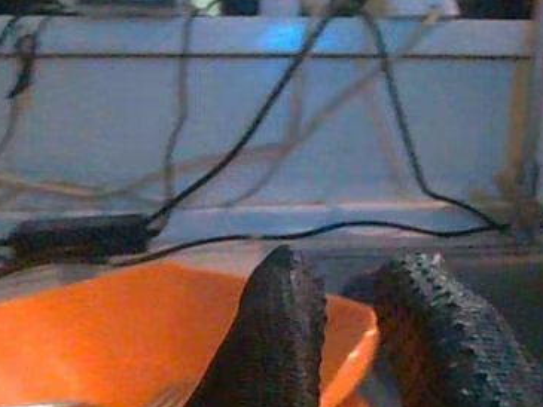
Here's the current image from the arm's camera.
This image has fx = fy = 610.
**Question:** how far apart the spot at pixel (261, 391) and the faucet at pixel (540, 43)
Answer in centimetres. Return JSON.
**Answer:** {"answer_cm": 63.5}

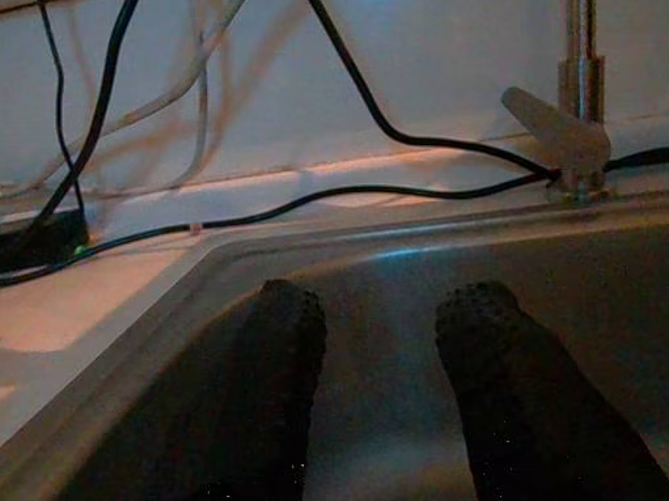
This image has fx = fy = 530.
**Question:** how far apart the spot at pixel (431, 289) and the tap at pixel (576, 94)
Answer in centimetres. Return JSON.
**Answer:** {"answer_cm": 15.9}

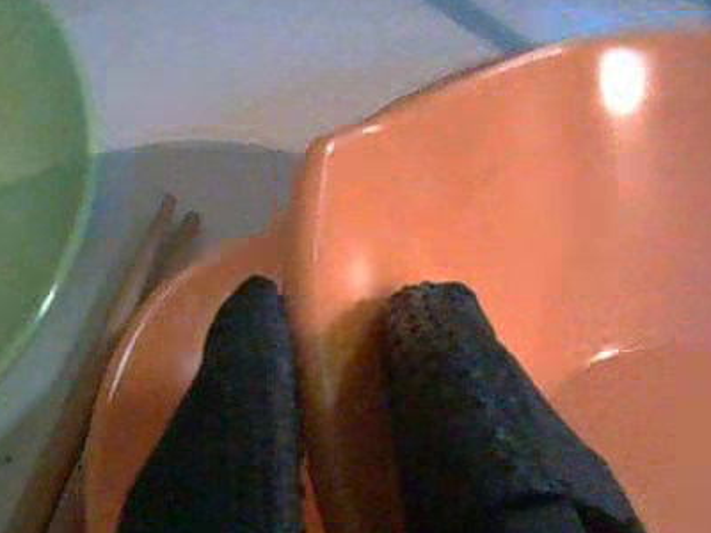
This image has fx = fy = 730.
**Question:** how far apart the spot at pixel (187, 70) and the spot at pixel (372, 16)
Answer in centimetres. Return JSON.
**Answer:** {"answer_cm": 10.5}

